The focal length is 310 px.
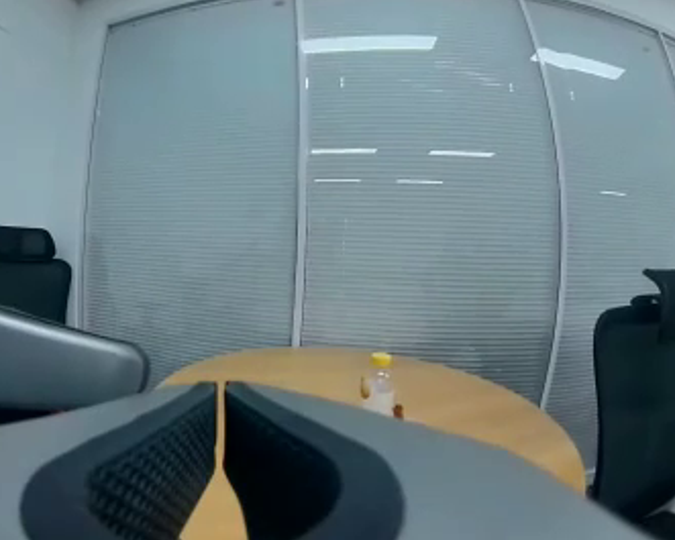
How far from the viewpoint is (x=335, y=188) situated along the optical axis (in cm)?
126.0

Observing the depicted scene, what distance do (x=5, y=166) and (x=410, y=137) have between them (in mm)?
1903

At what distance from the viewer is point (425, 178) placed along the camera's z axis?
1276 millimetres

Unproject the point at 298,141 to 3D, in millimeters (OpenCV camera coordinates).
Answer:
(-139, -534, 1228)

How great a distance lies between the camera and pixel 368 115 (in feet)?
4.080

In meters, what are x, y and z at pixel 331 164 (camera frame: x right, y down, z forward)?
(-0.010, -0.431, 1.251)

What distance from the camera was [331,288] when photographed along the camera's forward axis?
1292 mm

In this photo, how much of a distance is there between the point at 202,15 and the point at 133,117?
0.661 m

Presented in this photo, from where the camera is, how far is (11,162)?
0.856 metres

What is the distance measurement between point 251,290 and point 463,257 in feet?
2.859

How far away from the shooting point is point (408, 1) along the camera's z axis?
1213 millimetres

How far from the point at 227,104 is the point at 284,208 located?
0.552 metres

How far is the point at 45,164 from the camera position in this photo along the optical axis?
107.7cm

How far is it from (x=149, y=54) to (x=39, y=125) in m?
0.743

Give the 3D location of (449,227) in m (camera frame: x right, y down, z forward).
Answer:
(0.454, -0.161, 1.294)

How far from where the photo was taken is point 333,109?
1232 mm

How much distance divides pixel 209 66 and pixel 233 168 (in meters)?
0.546

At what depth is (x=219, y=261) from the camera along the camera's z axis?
1.250 meters
